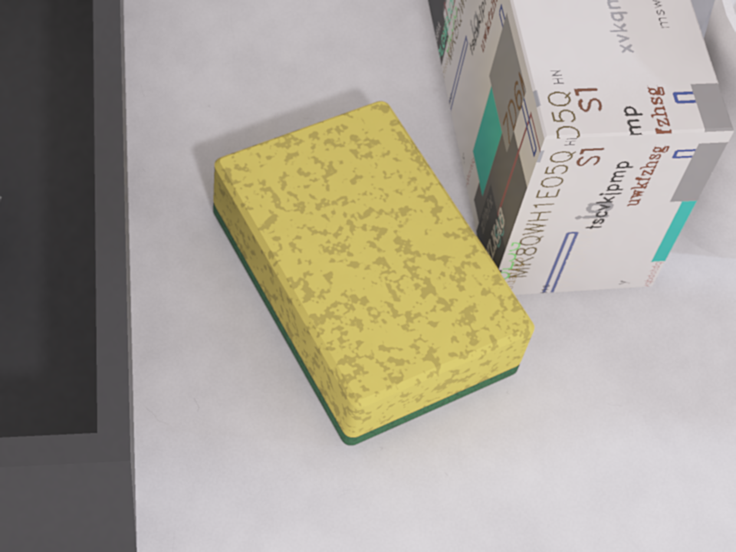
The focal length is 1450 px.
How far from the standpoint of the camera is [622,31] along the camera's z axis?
1.582 feet

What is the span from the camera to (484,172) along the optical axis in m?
0.533

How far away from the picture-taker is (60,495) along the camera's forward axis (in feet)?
1.382

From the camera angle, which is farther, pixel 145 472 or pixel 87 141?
pixel 87 141

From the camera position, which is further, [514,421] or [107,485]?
[514,421]

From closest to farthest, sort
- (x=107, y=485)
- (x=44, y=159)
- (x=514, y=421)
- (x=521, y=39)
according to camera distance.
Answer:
(x=107, y=485) < (x=521, y=39) < (x=514, y=421) < (x=44, y=159)

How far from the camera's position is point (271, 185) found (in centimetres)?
51.3

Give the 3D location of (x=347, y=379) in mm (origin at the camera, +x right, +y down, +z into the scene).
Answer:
(-7, 34, 476)

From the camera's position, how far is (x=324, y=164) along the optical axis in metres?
0.521

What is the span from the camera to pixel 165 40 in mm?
585

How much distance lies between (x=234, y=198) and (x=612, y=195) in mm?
131

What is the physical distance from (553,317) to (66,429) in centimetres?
18.0

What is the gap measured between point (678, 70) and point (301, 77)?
167 millimetres

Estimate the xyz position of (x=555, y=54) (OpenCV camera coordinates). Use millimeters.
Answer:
(61, -72, 473)

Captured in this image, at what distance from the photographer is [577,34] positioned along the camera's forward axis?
1.572 ft

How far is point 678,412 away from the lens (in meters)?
0.520

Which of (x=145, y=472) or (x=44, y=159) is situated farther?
(x=44, y=159)

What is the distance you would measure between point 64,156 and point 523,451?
8.00 inches

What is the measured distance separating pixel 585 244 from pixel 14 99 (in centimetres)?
22.4

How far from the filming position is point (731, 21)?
47.0 centimetres

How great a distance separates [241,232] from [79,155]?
3.00 inches

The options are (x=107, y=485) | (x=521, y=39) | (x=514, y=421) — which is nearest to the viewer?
(x=107, y=485)

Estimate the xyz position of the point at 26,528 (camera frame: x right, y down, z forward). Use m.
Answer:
(-0.103, 0.076, 0.439)
